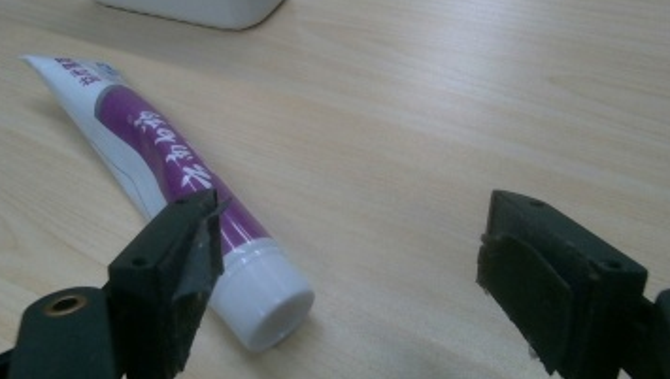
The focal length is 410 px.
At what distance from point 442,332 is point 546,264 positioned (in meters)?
0.076

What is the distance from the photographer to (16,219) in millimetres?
171

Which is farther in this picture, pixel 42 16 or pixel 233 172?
pixel 42 16

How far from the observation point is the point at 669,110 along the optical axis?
8.06 inches

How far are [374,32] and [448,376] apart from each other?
0.195 m

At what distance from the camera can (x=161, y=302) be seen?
0.064 m

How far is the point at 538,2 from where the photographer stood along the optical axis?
26.5 cm

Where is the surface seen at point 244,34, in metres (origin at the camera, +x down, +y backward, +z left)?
(-0.097, -0.252, 0.057)

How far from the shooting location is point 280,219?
0.557ft

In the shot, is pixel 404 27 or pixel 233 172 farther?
pixel 404 27

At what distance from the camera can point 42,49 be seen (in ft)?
0.815

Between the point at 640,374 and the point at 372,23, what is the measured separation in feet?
0.764

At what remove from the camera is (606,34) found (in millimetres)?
243

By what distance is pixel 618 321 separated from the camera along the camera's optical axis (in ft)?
0.220

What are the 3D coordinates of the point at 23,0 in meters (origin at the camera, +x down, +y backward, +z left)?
(-0.139, -0.287, 0.229)

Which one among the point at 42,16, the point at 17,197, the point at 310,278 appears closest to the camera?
the point at 310,278

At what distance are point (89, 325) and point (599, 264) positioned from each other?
77 millimetres

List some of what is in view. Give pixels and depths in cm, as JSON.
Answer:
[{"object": "tube", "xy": [165, 174], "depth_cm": 14.5}, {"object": "cap", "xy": [268, 304], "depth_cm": 11.7}]
